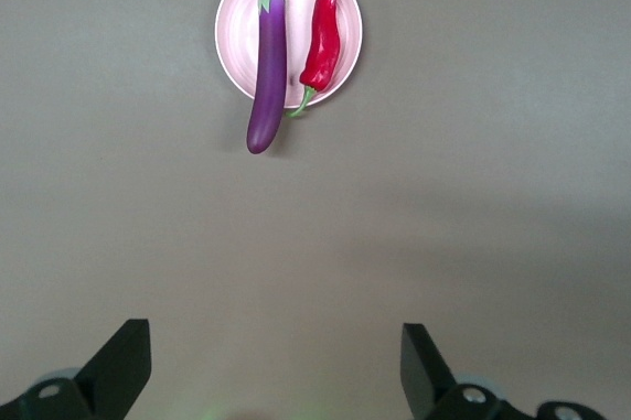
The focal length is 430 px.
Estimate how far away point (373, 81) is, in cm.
60.5
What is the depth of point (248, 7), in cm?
58.9
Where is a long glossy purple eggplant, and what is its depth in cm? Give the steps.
Location: (271, 76)
Edges: (259, 57), (286, 60)
Apparent span = sqrt((286 - 259)^2 + (60 - 57)^2) = 27 px
Real span: about 3.6 cm
Distance from the camera = focal length * real span / apparent span = 430 * 3.6 / 27 = 57.3 cm
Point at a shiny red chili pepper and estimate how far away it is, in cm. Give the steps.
Location: (325, 44)
Edges: (309, 52), (338, 59)
Apparent span = sqrt((338 - 309)^2 + (59 - 52)^2) = 30 px
Real span: about 3.9 cm
Distance from the camera = focal length * real span / apparent span = 430 * 3.9 / 30 = 55.9 cm
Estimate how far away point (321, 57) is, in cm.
55.7
